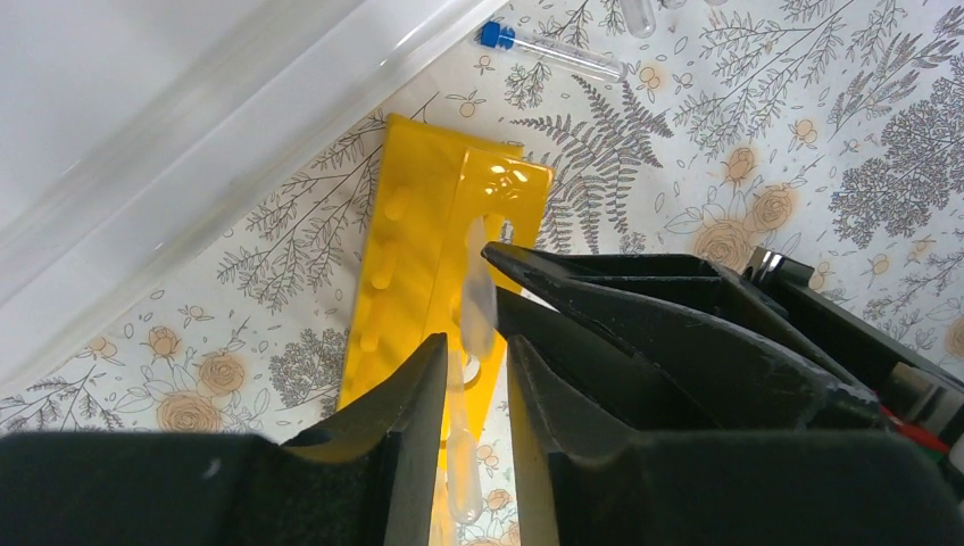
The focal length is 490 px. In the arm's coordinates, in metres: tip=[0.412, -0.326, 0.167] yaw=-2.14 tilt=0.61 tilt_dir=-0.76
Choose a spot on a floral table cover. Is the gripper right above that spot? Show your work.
Floral table cover: pixel (774, 137)
Spot straight below the gripper: (470, 318)
Error right in the image ≈ 0.204 m
Error up in the image ≈ 0.062 m
Image right, in the arm's axes = (cos(yaw), sin(yaw)) = (cos(-2.14), sin(-2.14)) = (-0.539, -0.842)
Image up, in the arm's axes = (-sin(yaw), cos(yaw)) = (0.842, -0.539)
Move = error right × image right + error up × image up = 0.204 × (-0.539, -0.842) + 0.062 × (0.842, -0.539) = (-0.058, -0.205) m
Target = tip + move = (0.412, -0.326) + (-0.058, -0.205) = (0.354, -0.531) m
Distance to move = √((-0.058)² + (-0.205)²) = 0.213 m
Lined up (within 0.02 m)? 0.213 ≥ 0.02, so no
